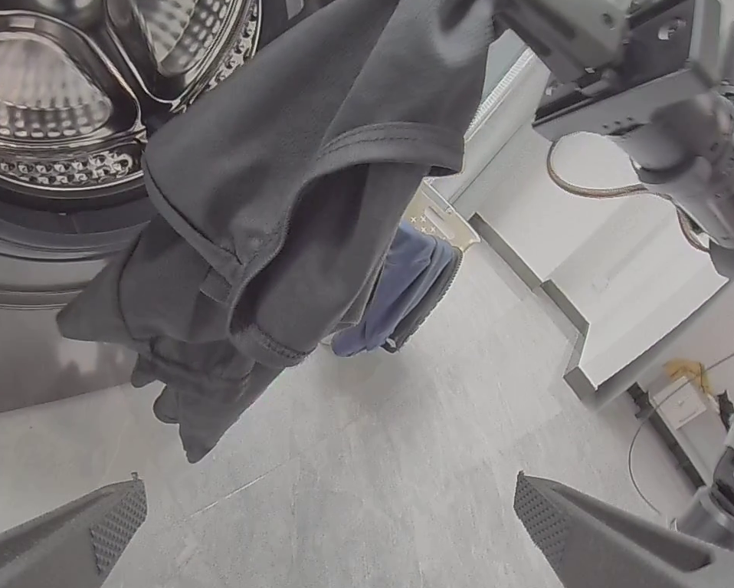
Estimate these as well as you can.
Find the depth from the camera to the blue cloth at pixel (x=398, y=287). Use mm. 757 millimetres.
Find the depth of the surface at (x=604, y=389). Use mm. 1688 millimetres.
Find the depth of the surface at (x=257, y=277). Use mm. 151 millimetres.
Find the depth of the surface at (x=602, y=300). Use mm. 2232 millimetres.
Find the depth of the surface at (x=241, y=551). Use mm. 501 millimetres.
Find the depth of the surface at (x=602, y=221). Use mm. 2101 millimetres.
